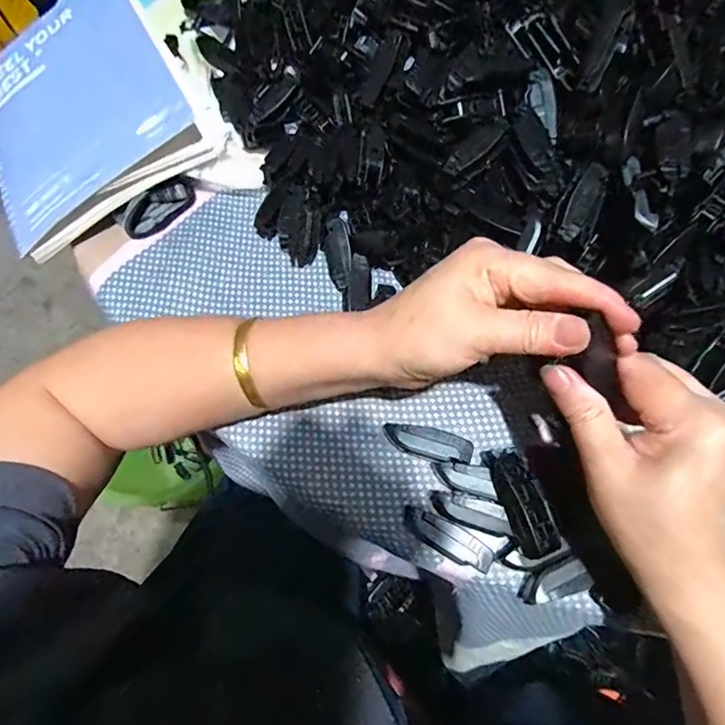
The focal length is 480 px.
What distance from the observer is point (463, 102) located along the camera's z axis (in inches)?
11.52

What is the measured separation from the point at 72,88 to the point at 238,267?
29.2 centimetres

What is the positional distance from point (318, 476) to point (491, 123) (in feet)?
0.811

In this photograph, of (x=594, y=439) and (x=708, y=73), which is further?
(x=708, y=73)

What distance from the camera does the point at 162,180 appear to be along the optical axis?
367 millimetres

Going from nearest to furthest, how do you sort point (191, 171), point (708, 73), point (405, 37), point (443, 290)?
point (443, 290), point (708, 73), point (405, 37), point (191, 171)

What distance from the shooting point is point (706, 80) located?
27.7 centimetres

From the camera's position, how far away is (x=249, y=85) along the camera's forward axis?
1.302 feet

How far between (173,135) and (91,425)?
0.210m

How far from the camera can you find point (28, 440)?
0.907 ft

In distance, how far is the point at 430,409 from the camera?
32.2 centimetres

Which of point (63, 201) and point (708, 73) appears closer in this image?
point (708, 73)

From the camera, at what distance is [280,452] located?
0.312 metres

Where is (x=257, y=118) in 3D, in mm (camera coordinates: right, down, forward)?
(-85, -197, 390)

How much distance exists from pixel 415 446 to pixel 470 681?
44.2 cm

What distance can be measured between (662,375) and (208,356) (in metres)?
0.234

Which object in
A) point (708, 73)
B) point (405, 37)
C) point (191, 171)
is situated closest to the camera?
point (708, 73)

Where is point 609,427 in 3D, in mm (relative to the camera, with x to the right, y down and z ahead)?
(113, 30, 220)

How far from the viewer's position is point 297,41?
39.6cm

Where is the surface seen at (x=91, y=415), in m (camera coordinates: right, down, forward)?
(-0.156, 0.031, 0.278)

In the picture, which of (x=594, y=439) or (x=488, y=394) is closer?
(x=594, y=439)

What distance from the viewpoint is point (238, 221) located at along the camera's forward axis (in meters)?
0.382
